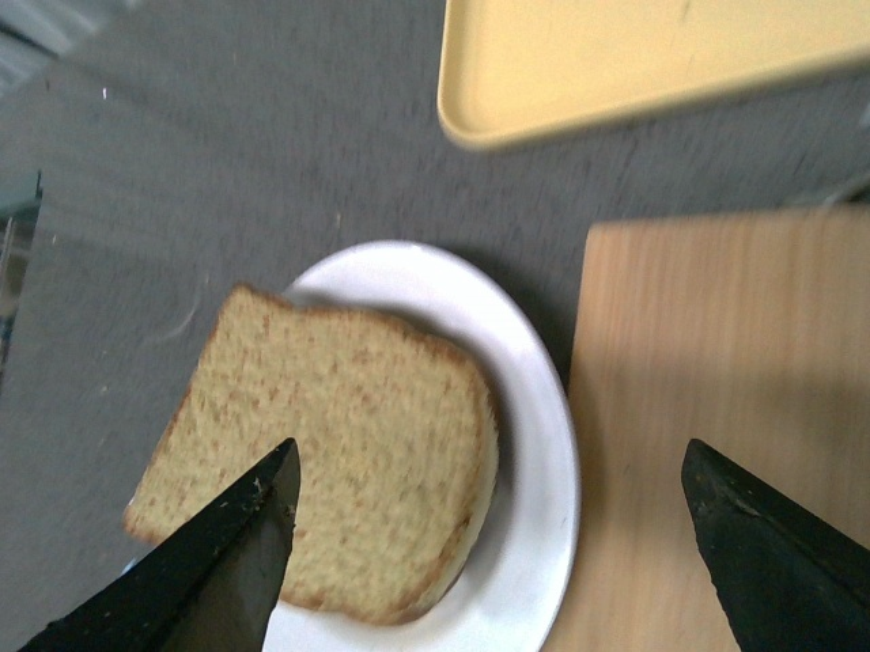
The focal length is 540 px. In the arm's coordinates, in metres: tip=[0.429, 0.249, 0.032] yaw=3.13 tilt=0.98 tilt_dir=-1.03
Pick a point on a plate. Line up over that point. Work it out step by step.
Plate: at (503, 603)
Going straight down, the gripper lands at: (634, 465)
Offset right in the image ≈ -0.044 m
Offset up in the image ≈ -0.046 m
Image right, in the arm's axes = (cos(yaw), sin(yaw)) = (cos(3.13), sin(3.13)) = (-1.000, 0.012)
Image up, in the arm's axes = (-sin(yaw), cos(yaw)) = (-0.012, -1.000)
Move = offset right × image right + offset up × image up = -0.044 × (-1.000, 0.012) + (-0.046) × (-0.012, -1.000) = (0.045, 0.045) m
Goal = tip + move = (0.429, 0.249) + (0.045, 0.045) = (0.474, 0.294) m
Distance to move = √(0.045² + 0.045²) = 0.064 m
Lined up to begin with (within 0.02 m)? 0.064 ≥ 0.02, so no
